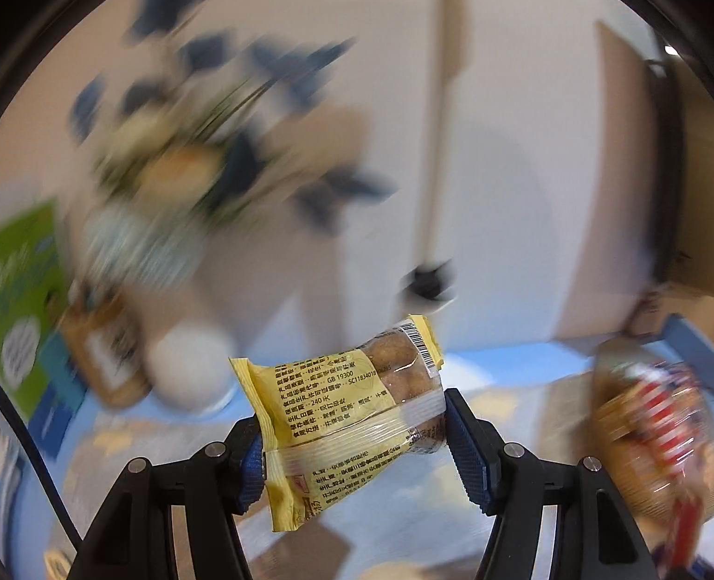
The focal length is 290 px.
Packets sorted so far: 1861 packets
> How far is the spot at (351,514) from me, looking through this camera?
0.16m.
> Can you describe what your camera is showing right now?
My black gripper is holding a small yellow snack packet above a table, with a blurry flower arrangement and a basket of wrapped items in the background.
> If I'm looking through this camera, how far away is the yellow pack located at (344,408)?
0.09m.
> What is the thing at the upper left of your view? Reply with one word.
Flowers
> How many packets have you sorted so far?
I have sorted 1861 packets so far.
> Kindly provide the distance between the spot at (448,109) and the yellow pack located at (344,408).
0.19m.
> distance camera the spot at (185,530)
0.13m.
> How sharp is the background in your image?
Blurry, with visible motion smear.
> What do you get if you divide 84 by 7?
Dividing 84 by 7 gives 12.
